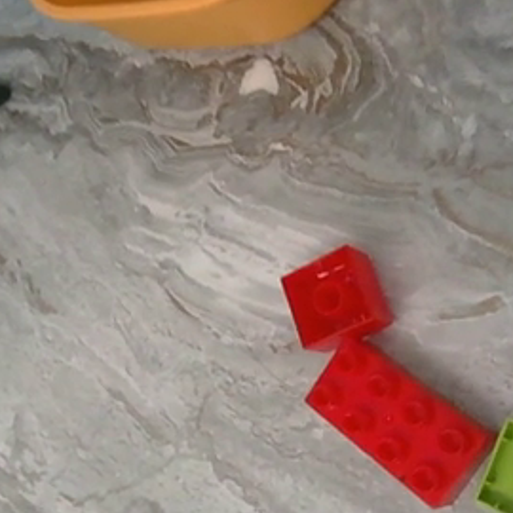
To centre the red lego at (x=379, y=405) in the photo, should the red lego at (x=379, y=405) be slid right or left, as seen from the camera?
Left
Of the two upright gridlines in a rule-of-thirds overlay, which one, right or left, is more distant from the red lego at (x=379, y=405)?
Left
